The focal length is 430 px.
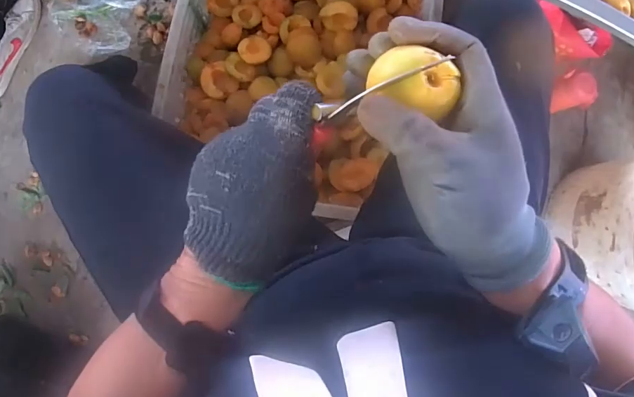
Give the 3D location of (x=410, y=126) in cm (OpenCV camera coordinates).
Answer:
(4.4, -3.5, 20.1)

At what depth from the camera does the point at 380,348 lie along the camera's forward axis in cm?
21.9

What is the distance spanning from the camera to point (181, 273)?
26.8cm

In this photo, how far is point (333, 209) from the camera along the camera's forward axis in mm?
516

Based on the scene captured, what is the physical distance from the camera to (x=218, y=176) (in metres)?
0.248

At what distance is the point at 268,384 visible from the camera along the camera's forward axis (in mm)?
197

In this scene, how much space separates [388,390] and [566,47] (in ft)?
2.417

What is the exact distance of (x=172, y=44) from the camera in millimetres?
516

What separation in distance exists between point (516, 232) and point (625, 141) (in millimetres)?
943

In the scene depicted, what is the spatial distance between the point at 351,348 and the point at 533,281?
10.9 centimetres

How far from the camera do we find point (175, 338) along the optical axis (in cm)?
25.3

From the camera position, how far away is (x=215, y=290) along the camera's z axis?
26.0cm

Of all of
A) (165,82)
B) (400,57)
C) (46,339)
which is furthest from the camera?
(46,339)

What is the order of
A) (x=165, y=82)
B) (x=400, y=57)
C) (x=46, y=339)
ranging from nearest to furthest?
(x=400, y=57) < (x=165, y=82) < (x=46, y=339)

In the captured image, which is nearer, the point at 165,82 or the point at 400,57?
the point at 400,57

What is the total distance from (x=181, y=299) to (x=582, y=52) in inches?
30.91

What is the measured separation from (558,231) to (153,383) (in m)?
0.777

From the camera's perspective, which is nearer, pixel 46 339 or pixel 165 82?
pixel 165 82

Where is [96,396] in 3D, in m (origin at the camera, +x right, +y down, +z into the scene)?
(-0.156, 0.134, 0.251)

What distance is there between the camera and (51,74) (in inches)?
14.27

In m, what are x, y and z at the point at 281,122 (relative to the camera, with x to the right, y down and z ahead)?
(-0.019, -0.041, 0.231)

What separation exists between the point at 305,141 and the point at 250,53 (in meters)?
0.363
